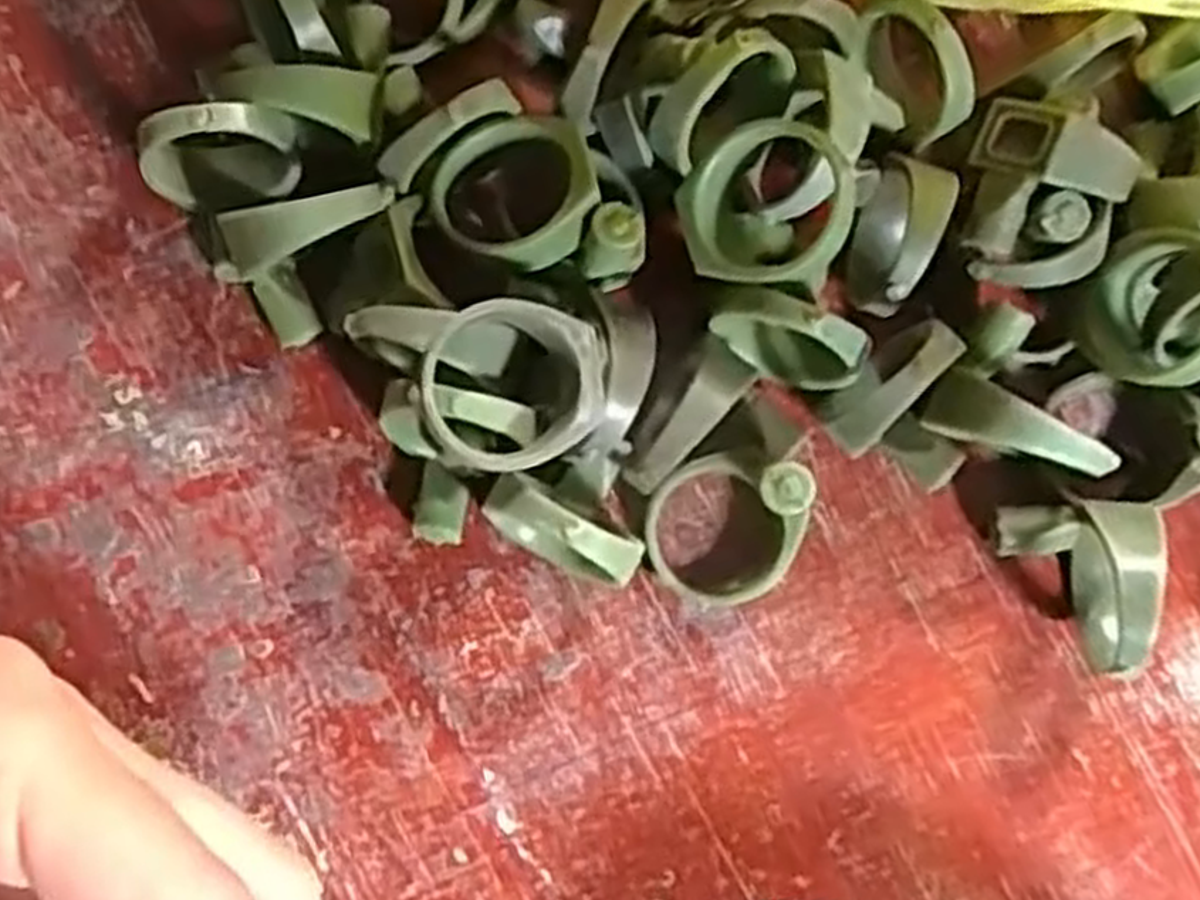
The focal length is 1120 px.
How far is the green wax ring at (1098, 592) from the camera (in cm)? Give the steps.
Opposite edges: (1098, 499), (1099, 673)
Actual size ≈ 2.9 cm
Size in pixels = √((1099 − 1098)² + (673 − 499)²) = 174 px
Distance = focal length × actual size / size in pixels = 1120 × 2.9 / 174 = 18.7 cm
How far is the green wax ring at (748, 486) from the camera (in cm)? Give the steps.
Opposite edges: (642, 527), (809, 527)
Actual size ≈ 2.8 cm
Size in pixels = 809 − 642 = 167 px
Distance = focal length × actual size / size in pixels = 1120 × 2.8 / 167 = 18.8 cm
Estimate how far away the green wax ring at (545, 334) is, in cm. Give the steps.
Opposite edges: (416, 386), (605, 386)
Actual size ≈ 2.9 cm
Size in pixels = 605 − 416 = 189 px
Distance = focal length × actual size / size in pixels = 1120 × 2.9 / 189 = 17.2 cm
